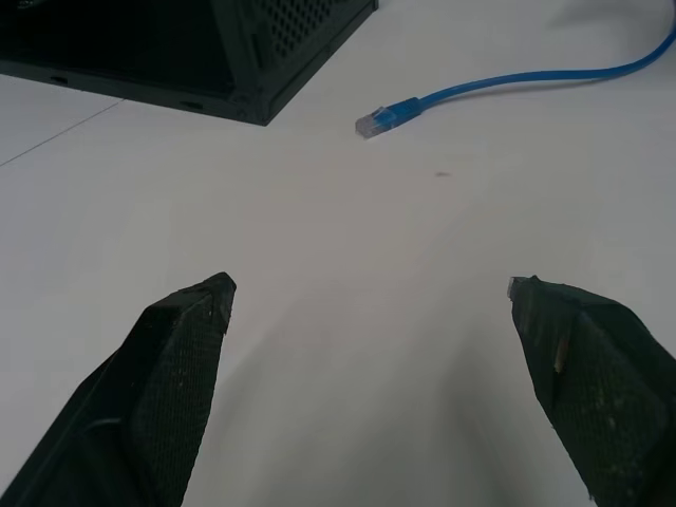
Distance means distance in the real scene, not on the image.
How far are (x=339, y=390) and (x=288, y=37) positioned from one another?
20.9 cm

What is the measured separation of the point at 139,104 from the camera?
284 mm

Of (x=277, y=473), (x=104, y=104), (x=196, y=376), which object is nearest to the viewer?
(x=196, y=376)

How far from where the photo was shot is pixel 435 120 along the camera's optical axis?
0.232 meters

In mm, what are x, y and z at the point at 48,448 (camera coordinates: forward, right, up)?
(56, -39, -26)

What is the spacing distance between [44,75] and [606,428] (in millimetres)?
397

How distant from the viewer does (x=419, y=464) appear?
120mm

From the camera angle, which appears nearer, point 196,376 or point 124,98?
point 196,376

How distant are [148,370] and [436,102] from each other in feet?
0.747

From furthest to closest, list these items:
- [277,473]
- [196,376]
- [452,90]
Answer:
1. [452,90]
2. [277,473]
3. [196,376]

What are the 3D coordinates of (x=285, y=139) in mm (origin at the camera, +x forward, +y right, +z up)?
(239, -30, 67)

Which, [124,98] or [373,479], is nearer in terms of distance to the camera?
[373,479]

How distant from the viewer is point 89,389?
62 mm

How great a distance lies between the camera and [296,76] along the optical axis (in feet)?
0.872

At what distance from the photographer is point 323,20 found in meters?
0.279

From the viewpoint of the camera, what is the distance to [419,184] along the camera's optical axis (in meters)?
0.202

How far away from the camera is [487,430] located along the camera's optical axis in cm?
12.1

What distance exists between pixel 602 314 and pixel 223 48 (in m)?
0.219

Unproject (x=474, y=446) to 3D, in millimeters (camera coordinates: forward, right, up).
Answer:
(119, 39, -55)

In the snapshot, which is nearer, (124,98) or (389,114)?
(389,114)

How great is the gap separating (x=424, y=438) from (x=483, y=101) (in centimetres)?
19.3

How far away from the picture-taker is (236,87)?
0.783ft

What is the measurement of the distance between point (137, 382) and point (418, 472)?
0.294 feet
